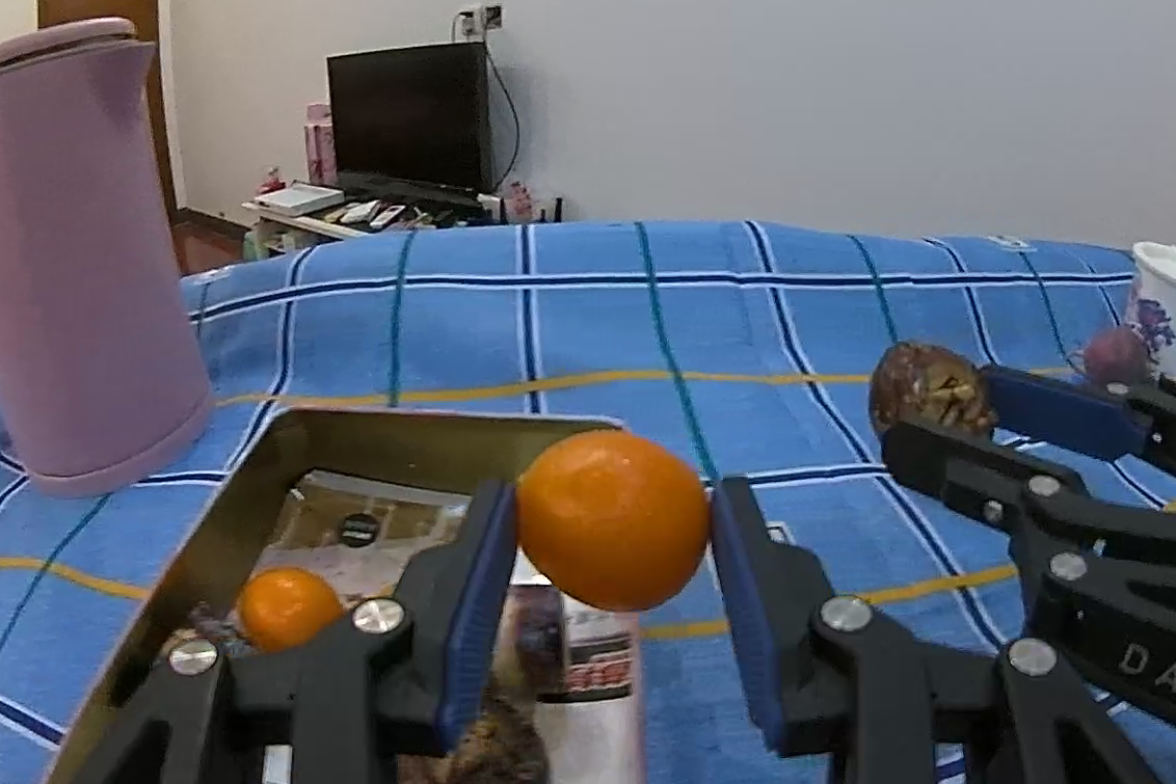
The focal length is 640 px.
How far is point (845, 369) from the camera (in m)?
0.357
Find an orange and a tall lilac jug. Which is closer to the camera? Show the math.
Orange: pixel (611, 512), depth ≈ 11.3 cm
Tall lilac jug: pixel (132, 400), depth ≈ 24.8 cm
Depths: 11.3 < 24.8
Closer: orange
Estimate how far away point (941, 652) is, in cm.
7.1
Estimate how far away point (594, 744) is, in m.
0.159
